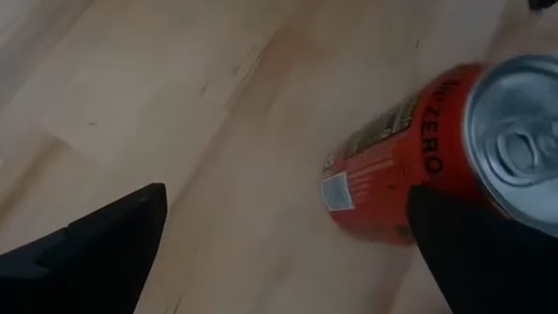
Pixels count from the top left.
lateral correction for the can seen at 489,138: 5.4 cm to the right.
